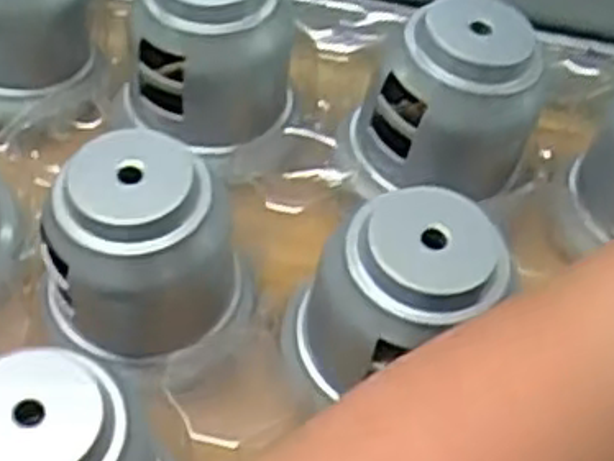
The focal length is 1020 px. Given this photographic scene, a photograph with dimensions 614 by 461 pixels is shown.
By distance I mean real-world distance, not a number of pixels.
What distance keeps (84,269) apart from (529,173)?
9.07 inches

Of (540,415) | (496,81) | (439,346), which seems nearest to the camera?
(540,415)

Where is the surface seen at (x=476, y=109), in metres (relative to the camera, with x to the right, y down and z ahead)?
(0.072, -0.051, 0.439)

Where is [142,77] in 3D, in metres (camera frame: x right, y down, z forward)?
(-0.076, -0.071, 0.470)

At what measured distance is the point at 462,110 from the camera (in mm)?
439

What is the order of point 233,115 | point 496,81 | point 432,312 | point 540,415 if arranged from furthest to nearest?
point 233,115 → point 496,81 → point 432,312 → point 540,415

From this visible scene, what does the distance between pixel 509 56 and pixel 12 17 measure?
0.742 feet

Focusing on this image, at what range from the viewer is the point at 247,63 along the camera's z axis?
0.459 m

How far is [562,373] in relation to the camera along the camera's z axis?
224 mm

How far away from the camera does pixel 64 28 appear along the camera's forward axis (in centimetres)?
50.5

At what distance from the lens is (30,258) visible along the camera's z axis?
17.22 inches

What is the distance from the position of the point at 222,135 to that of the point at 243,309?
9.8cm

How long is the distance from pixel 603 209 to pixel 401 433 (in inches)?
10.09

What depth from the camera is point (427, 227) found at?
1.215 ft

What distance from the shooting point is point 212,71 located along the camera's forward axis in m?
0.451

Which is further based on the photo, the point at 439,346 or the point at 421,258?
the point at 421,258

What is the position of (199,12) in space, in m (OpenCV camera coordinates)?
(-0.047, -0.094, 0.443)

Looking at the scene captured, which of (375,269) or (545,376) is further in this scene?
(375,269)

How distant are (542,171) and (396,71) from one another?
0.093m

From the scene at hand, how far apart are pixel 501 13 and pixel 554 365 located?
257 millimetres

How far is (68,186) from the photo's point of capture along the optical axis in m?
0.376

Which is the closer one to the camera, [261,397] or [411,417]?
[411,417]

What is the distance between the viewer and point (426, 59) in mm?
435
